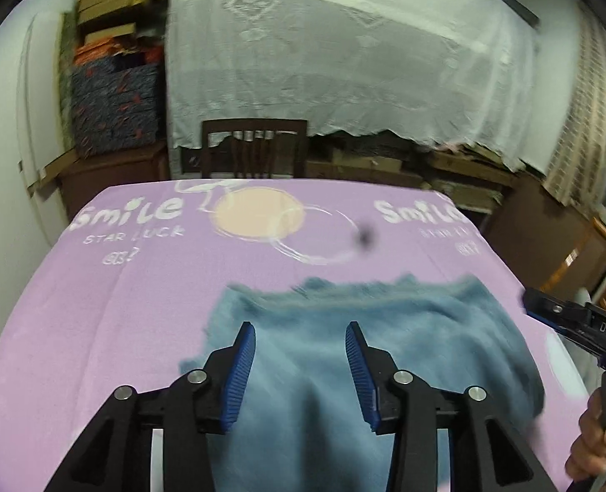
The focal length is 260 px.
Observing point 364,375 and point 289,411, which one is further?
point 289,411

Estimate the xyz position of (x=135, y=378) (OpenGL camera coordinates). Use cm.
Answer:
(-15.8, -12.1, -17.7)

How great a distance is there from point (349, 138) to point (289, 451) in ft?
3.701

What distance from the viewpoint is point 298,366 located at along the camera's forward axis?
194mm

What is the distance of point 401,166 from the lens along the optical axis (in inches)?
46.50

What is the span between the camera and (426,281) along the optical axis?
0.346 m

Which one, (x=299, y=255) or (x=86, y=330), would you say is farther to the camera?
(x=299, y=255)

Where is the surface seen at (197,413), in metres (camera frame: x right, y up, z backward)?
(-0.030, -0.047, -0.057)

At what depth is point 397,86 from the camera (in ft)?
2.914

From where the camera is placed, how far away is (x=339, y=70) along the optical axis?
0.823 m

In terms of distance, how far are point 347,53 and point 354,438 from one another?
3.638 ft

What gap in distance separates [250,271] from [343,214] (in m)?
0.217

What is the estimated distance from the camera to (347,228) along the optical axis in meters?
0.428

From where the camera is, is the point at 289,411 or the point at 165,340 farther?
the point at 165,340

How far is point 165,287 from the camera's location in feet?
0.904

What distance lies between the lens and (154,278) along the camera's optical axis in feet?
0.927

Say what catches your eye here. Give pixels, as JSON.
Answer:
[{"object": "blue fleece garment", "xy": [385, 344]}]

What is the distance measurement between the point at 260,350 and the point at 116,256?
0.881ft
